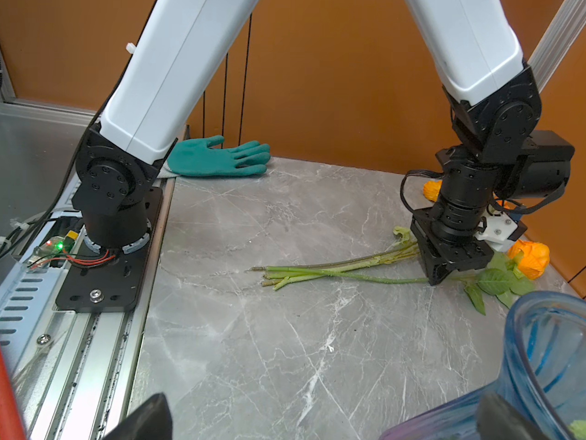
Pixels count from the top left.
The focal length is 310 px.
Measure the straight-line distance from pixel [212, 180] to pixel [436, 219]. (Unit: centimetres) 36.1
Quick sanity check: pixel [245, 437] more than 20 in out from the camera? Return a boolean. False
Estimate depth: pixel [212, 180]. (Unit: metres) 0.542
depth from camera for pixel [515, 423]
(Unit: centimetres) 7.1
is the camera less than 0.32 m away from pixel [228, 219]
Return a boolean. False
